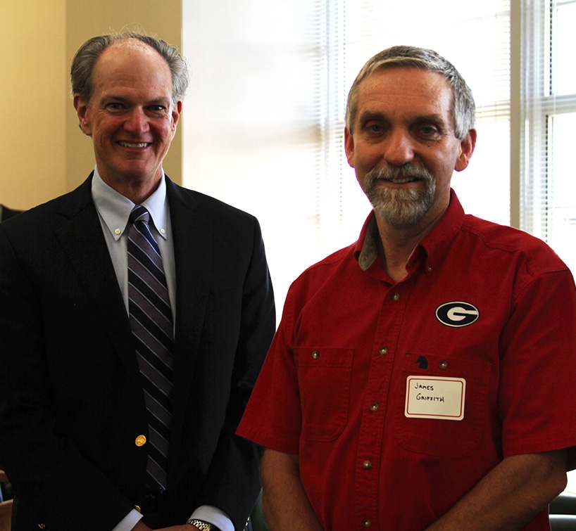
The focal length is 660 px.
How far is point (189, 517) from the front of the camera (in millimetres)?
1679

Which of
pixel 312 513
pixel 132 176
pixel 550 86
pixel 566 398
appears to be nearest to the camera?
pixel 566 398

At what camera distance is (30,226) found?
173 cm

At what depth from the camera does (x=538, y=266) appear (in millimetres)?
1312

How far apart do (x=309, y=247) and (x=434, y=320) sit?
2839 mm

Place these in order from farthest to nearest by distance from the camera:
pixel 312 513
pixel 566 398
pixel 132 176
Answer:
1. pixel 132 176
2. pixel 312 513
3. pixel 566 398

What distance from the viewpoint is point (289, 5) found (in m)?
4.02

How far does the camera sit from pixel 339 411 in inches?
56.6

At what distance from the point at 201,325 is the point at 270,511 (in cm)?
50

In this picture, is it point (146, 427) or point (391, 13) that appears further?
point (391, 13)

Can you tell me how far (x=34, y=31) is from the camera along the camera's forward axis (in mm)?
3910

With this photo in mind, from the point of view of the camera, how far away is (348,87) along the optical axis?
4.16 metres

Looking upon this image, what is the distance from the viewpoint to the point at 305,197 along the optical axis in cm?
415

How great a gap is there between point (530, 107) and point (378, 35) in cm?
110

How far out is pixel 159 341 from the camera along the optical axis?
170cm

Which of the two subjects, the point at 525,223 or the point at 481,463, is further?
the point at 525,223

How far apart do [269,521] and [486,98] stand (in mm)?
2772

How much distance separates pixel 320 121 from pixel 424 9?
35.6 inches

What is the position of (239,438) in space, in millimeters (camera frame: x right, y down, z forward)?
(-133, 470, 1801)

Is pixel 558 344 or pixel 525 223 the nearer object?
pixel 558 344

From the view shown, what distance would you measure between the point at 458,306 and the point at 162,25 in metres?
2.67

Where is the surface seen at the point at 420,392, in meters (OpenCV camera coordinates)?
(0.26, 0.26, 1.33)

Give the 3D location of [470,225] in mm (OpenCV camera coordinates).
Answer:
(411, -91, 1498)
